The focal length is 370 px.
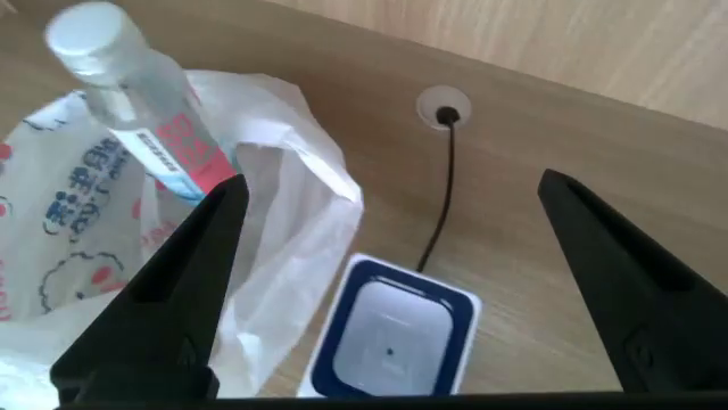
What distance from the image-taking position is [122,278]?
1.028 feet

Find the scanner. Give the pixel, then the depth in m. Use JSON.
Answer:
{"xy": [397, 284], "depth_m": 0.251}

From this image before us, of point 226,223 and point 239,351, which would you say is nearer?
point 226,223

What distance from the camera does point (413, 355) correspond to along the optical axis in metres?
0.23

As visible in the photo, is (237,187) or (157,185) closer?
(237,187)

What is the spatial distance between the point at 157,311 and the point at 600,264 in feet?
0.32

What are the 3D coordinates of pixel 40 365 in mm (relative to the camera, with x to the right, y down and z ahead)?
(-173, 87, 197)

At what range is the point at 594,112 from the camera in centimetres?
40.5

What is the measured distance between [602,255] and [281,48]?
454 millimetres

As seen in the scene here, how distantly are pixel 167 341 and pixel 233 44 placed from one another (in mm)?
473

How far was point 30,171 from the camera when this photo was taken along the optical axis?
1.005 feet

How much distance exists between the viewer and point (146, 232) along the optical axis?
32.1cm

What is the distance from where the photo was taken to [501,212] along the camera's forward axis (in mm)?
349

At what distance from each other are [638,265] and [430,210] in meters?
0.27

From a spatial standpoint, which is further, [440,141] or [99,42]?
[440,141]

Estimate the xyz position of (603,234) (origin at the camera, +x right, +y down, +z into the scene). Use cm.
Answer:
(5.6, 0.7, 8.7)

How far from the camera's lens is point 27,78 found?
0.44m

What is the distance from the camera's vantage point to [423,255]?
0.33 metres
